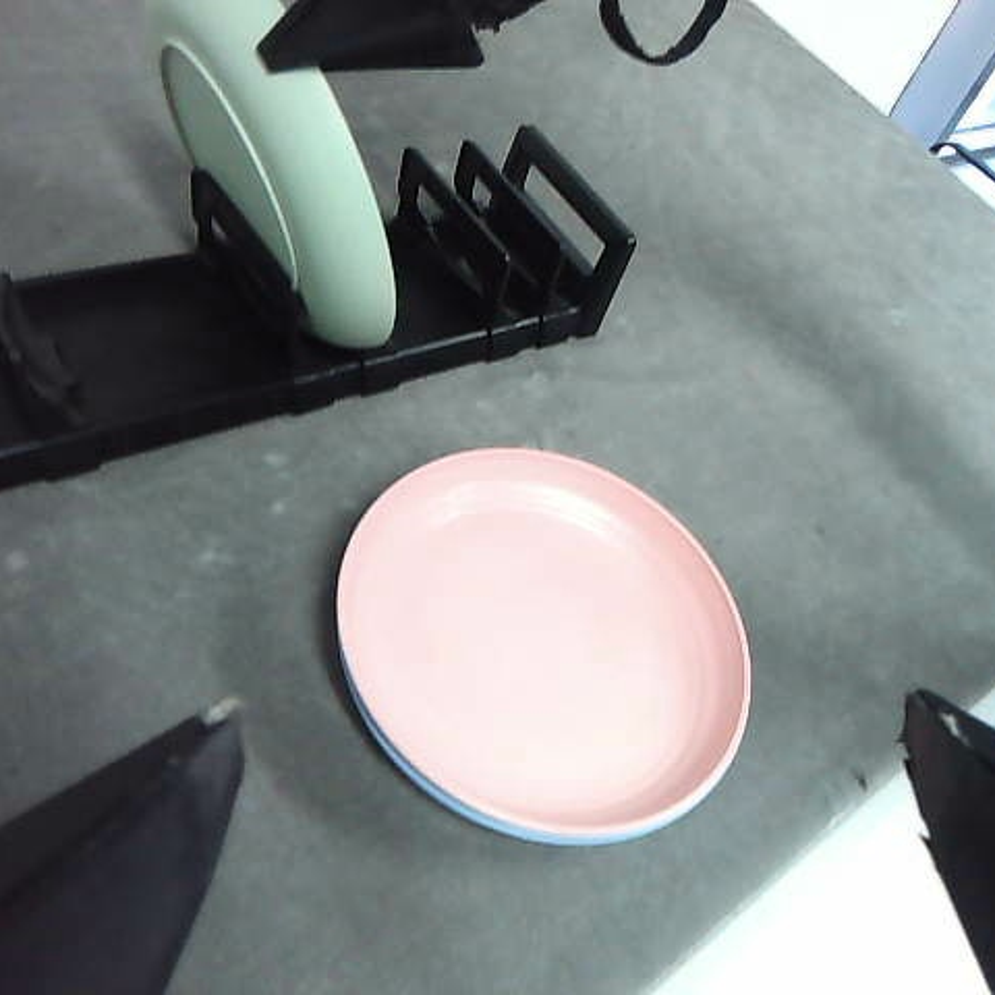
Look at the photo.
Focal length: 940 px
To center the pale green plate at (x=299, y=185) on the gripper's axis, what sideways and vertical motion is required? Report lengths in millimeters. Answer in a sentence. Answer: Aligning the claw with the pale green plate at (x=299, y=185) in the gripper frame takes 113mm to the left and 56mm up.
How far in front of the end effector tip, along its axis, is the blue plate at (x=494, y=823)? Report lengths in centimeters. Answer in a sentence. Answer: The approach-axis offset between the TCP and the blue plate at (x=494, y=823) is 20.2cm.
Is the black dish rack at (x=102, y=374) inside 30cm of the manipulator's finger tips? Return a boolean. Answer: False
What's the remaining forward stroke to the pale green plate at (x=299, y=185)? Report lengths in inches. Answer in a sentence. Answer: The approach-axis offset between the TCP and the pale green plate at (x=299, y=185) is 11.8in.
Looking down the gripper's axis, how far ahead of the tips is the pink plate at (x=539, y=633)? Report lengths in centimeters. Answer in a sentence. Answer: The fingertips would draw even with the pink plate at (x=539, y=633) after a forward move of 30.7cm.
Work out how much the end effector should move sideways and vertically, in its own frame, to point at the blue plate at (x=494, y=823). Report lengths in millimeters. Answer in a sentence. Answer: To center the blue plate at (x=494, y=823) on the tool axis, the gripper moves 33mm to the left and 182mm down.
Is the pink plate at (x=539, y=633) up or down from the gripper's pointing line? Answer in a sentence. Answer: To aim directly at the pink plate at (x=539, y=633), the end effector must shift, in its own frame, down.
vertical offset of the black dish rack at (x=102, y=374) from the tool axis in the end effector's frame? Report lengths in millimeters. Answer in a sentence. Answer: In the gripper's own frame, the vertical correction needed to align with the black dish rack at (x=102, y=374) is 37mm down.
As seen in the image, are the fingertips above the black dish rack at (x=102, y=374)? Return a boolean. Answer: False.
